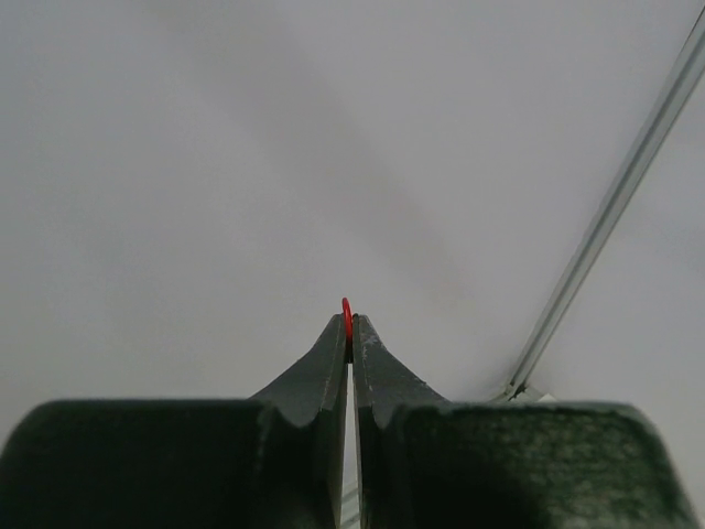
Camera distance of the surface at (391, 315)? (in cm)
roughly 47.4 cm
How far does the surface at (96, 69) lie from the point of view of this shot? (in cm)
roughly 20.2 cm
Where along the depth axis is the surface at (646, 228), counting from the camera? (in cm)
roughly 66.6 cm
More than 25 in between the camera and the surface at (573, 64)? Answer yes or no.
no
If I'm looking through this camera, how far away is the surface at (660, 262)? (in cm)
roughly 66.1 cm
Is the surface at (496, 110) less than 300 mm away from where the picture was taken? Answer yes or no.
no
